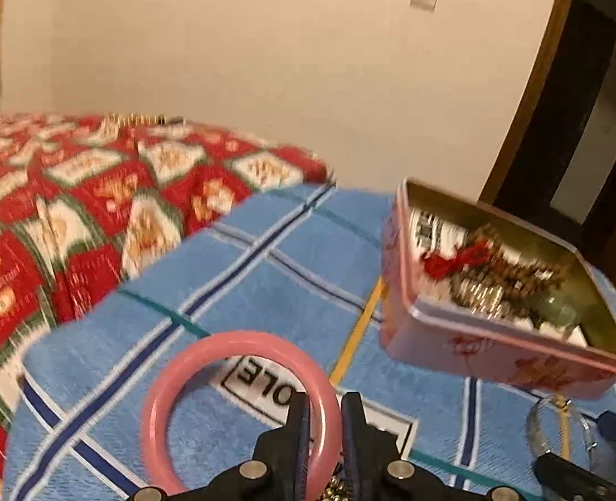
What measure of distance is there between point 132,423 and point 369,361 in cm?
12.6

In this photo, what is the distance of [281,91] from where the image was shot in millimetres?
1258

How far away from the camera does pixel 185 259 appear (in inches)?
7.80

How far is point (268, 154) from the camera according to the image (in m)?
0.437

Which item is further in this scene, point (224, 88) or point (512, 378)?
point (224, 88)

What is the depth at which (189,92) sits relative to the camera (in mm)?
1340

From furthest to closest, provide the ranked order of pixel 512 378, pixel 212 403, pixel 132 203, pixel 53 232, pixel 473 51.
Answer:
pixel 473 51
pixel 132 203
pixel 53 232
pixel 512 378
pixel 212 403

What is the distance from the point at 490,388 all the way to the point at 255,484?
172 mm

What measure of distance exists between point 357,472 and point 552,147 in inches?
123.81

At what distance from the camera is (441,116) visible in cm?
114.4

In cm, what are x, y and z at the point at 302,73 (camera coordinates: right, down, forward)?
(-2.5, -68.9, 120.1)

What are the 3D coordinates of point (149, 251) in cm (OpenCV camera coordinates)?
(-11.4, -0.3, 22.9)

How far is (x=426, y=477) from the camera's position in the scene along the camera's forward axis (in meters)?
0.064

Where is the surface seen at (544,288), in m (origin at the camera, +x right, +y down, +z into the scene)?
(0.184, 0.022, 0.222)

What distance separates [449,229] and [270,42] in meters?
1.210

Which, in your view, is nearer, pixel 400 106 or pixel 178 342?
pixel 178 342

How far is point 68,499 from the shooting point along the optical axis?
7.7cm

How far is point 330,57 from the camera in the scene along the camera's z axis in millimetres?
1142

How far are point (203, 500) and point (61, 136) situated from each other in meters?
0.600

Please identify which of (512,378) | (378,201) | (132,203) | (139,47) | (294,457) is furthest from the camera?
(139,47)

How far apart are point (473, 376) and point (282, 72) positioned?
131.1 cm

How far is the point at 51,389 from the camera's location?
0.104m
